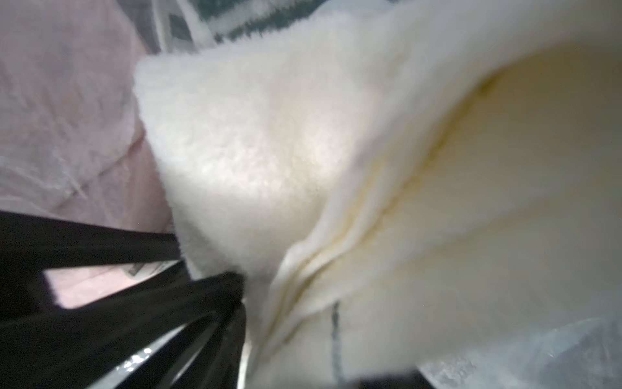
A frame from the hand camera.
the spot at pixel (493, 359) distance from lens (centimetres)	14
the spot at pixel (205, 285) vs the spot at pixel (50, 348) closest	spot at pixel (50, 348)
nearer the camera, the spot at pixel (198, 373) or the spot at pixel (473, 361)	spot at pixel (198, 373)
